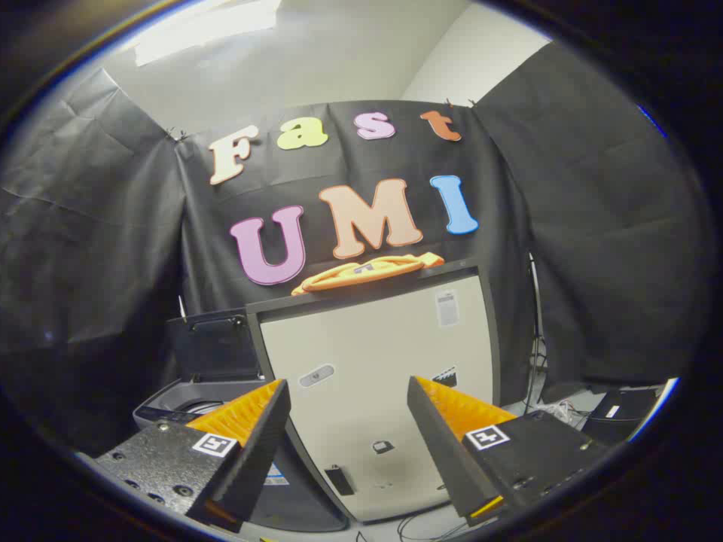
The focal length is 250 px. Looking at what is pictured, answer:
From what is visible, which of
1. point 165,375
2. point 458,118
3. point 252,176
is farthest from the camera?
point 458,118

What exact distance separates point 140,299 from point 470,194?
127.5 centimetres

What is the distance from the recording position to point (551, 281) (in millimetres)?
892

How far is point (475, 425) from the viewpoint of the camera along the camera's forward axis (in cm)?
7.5

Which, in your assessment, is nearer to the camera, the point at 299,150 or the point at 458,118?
the point at 299,150

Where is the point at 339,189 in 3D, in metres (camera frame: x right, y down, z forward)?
(-0.078, -0.341, 0.850)

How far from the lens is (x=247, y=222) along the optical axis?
2.800ft

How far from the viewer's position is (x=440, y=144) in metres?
0.953

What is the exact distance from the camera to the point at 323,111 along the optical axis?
0.944 meters

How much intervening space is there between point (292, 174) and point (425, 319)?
2.701 feet

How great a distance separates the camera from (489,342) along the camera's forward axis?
0.365 m

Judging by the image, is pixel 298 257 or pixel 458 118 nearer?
pixel 298 257

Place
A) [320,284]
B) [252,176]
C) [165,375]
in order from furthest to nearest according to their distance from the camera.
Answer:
[252,176] → [165,375] → [320,284]

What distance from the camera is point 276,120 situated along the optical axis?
90.9 cm

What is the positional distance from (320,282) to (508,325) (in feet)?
3.127

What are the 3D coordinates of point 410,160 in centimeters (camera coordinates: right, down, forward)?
(20.4, -52.5, 91.7)

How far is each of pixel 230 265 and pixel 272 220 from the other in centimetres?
25.2

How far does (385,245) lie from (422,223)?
0.175 m

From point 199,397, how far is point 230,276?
0.518 meters

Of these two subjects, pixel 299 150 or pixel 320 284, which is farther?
pixel 299 150

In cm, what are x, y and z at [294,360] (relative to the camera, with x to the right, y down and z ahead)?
(-9.5, 14.7, 32.2)

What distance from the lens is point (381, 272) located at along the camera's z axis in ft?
1.047

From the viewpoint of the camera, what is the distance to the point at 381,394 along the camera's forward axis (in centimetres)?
33.6
